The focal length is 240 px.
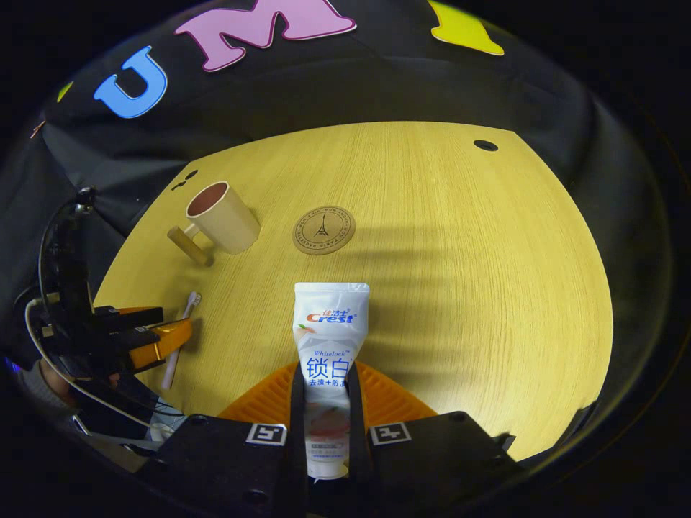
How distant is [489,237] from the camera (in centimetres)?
25.5

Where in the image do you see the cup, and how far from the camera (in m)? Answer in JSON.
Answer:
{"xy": [220, 219], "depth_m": 0.274}

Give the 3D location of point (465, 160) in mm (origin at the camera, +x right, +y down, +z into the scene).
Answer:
(224, -205, 351)

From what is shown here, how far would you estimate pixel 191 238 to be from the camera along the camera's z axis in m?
0.281

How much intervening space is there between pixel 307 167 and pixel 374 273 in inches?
11.75

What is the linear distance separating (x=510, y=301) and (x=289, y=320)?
251 millimetres

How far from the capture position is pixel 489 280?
0.225m

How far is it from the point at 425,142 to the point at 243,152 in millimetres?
487

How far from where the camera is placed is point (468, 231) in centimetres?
26.6

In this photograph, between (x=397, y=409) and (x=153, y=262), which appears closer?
(x=397, y=409)

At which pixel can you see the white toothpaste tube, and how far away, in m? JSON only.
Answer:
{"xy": [330, 337], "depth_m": 0.124}

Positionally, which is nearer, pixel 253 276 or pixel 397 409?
pixel 397 409

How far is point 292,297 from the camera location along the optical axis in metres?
0.266

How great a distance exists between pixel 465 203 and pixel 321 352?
11.52 inches

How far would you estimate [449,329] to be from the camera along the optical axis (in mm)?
206

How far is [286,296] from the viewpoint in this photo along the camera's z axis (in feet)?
0.881

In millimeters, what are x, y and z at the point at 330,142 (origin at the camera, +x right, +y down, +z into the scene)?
(-27, -305, 473)

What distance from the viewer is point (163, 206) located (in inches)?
20.08

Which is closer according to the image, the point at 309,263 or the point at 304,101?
the point at 309,263
